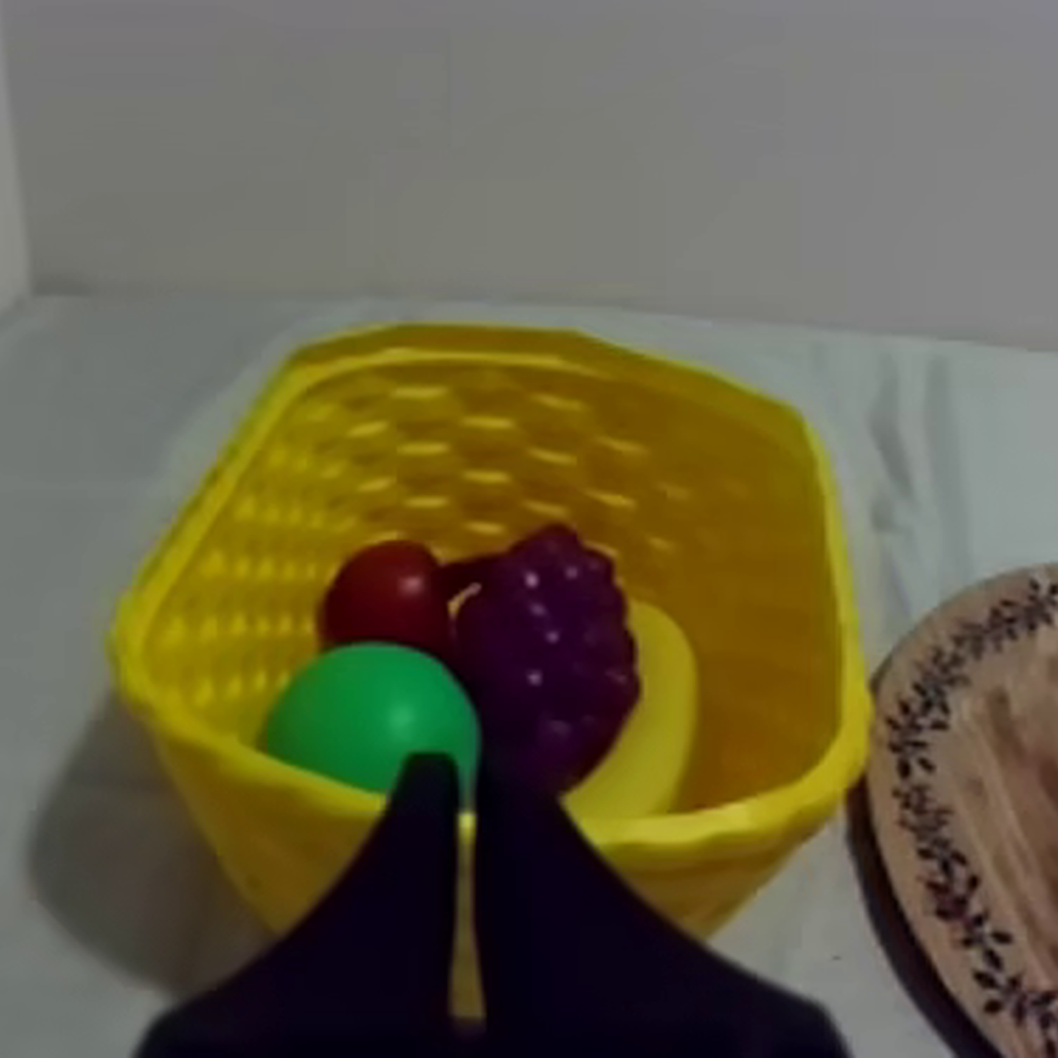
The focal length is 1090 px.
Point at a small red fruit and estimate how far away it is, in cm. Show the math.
Position in the image: (386, 600)
Edge pixels: (326, 589), (447, 601)
Apparent span = sqrt((447 - 326)^2 + (601 - 589)^2) = 122 px
Actual span ≈ 4.2 cm
Distance from the camera = focal length * actual span / apparent span = 1090 * 4.2 / 122 = 37.5 cm
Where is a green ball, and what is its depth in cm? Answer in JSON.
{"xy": [372, 707], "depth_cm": 29.9}
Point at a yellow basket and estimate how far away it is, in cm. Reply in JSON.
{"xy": [445, 434], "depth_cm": 40.4}
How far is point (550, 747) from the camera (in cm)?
32.9
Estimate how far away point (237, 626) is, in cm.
32.2
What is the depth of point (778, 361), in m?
0.623
